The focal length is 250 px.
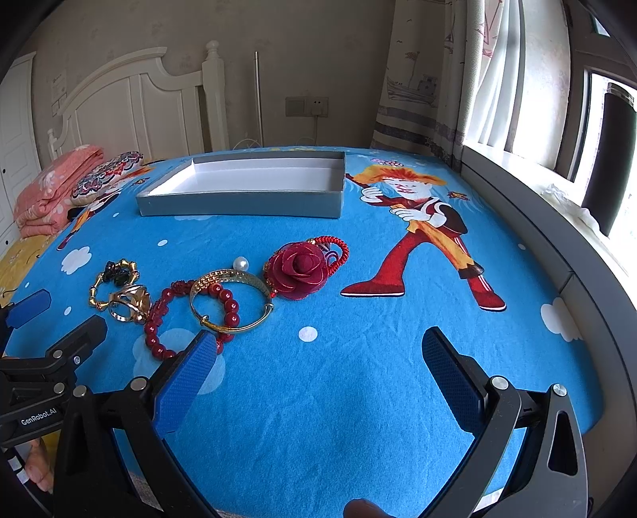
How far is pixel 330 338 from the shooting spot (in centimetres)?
16.1

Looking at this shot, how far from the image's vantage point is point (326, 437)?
0.11 m

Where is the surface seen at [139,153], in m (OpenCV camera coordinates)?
(-0.787, -0.478, 0.775)

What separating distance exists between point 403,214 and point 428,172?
0.676ft

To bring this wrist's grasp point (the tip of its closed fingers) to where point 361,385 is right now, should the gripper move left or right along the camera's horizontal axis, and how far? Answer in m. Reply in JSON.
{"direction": "right", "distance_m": 0.024}

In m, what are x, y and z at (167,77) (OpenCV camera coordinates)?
(-0.682, -0.829, 0.696)

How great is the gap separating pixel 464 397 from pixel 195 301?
19.2cm

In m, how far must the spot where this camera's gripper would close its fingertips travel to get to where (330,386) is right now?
0.04

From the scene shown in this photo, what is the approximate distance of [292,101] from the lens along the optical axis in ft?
2.81

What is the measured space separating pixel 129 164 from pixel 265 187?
80.3 cm

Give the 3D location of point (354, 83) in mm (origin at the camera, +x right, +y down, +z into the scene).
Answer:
(141, -728, 797)

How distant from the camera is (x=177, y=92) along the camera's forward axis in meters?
0.75

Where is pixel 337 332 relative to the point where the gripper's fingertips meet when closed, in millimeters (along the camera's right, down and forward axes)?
(11, 11, 35)

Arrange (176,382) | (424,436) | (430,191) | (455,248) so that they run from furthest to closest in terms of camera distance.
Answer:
(430,191), (455,248), (424,436), (176,382)

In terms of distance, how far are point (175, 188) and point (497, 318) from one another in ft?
1.56

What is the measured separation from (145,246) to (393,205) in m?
0.31

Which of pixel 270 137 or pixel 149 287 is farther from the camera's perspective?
pixel 270 137

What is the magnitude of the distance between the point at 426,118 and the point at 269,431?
2.550 ft

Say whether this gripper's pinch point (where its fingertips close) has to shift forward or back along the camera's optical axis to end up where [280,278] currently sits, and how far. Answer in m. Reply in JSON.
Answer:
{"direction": "forward", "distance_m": 0.049}

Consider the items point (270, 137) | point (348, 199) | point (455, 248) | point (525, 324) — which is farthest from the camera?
point (270, 137)

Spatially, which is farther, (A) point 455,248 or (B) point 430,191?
(B) point 430,191

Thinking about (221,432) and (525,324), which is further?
(525,324)

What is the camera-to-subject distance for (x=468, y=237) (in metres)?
0.25

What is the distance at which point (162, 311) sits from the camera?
16.4cm

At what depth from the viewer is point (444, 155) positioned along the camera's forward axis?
1.595ft

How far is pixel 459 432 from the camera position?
10.3 cm

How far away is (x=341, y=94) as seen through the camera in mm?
830
